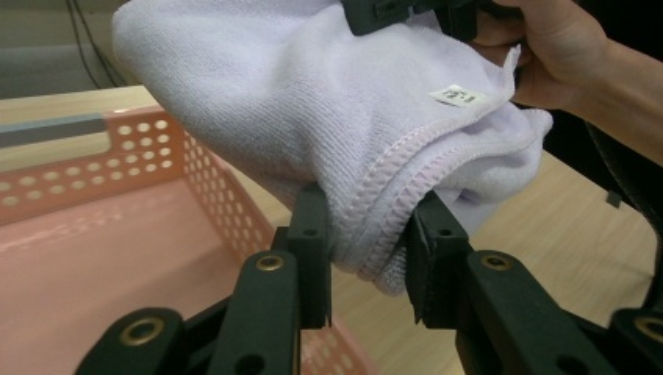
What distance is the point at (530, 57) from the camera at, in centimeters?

It's about 25.5 cm away.

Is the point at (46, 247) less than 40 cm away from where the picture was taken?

Yes.

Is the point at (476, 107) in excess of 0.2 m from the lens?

No.

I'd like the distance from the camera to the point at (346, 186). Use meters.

That's 0.096 m.

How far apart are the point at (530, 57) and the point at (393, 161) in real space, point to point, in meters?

That's roughly 0.230 m.

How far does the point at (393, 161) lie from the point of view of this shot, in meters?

Roughly 0.092 m from the viewpoint.

